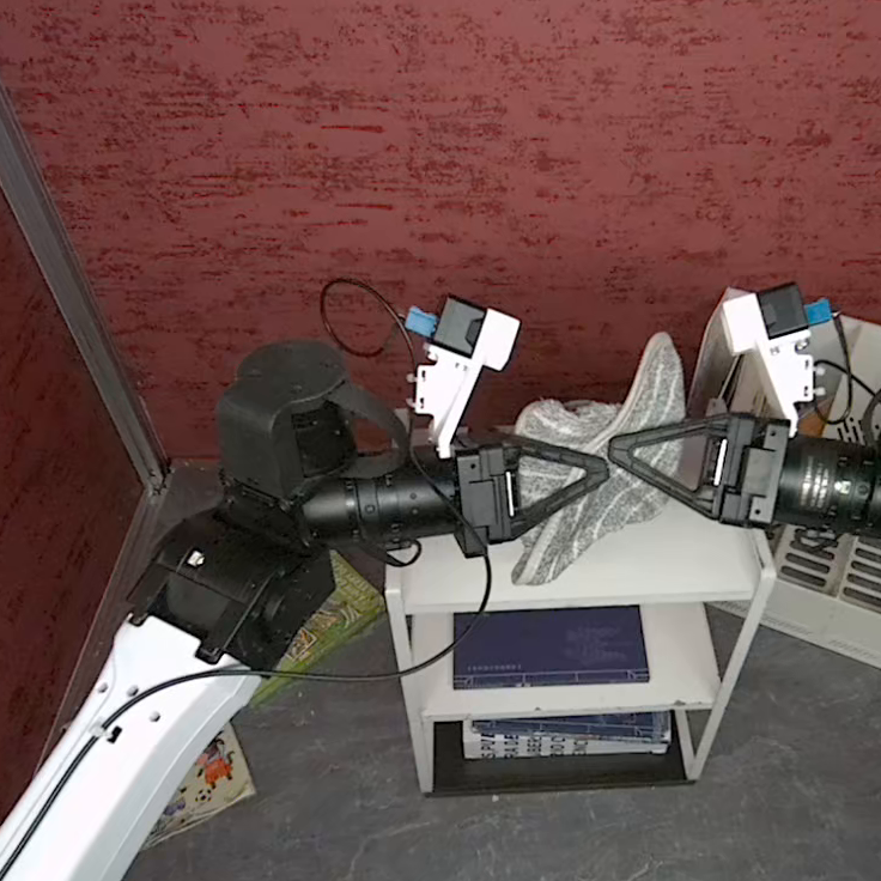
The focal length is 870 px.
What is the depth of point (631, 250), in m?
1.012
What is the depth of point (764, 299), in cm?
52.0
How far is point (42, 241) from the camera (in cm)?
96.6
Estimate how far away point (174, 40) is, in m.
0.833
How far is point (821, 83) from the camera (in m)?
0.866
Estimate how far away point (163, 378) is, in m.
1.153
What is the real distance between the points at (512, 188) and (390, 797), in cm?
67.3
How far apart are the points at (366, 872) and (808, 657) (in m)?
0.562
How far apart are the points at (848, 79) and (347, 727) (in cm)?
85.4
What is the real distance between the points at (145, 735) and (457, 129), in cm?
71.7
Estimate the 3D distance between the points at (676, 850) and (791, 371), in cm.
55.0
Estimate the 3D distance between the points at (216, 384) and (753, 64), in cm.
76.0
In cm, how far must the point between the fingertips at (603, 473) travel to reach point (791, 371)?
13.1
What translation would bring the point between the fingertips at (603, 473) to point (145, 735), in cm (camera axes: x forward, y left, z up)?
-13.3, 23.4, -13.8
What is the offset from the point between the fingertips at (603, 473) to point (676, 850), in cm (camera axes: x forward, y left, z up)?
33.5, -10.4, -35.8
